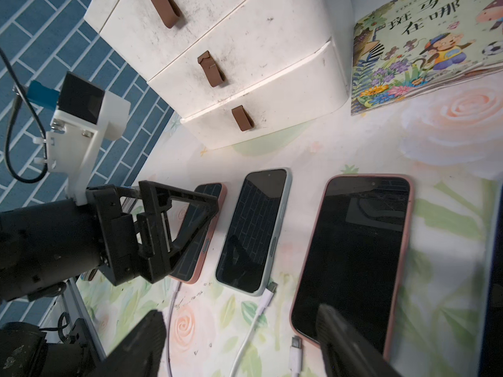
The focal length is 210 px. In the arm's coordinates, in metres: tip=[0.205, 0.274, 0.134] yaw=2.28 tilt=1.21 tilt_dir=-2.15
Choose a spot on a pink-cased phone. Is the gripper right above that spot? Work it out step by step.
Pink-cased phone: at (390, 176)
Going straight down, the gripper lands at: (328, 342)
Gap right in the image ≈ 0.090 m
Gap up in the image ≈ 0.115 m
Image right, in the arm's axes = (cos(yaw), sin(yaw)) = (cos(2.28), sin(2.28)) = (-0.651, 0.759)
Image up, in the arm's axes = (-sin(yaw), cos(yaw)) = (-0.759, -0.651)
Move = gap right × image right + gap up × image up = 0.090 × (-0.651, 0.759) + 0.115 × (-0.759, -0.651) = (-0.146, -0.007) m
Goal = tip + move = (0.205, 0.274) + (-0.146, -0.007) = (0.059, 0.267) m
Distance to move = √((-0.146)² + (-0.007)²) = 0.146 m
Lined up (within 0.02 m)? 0.146 ≥ 0.02, so no
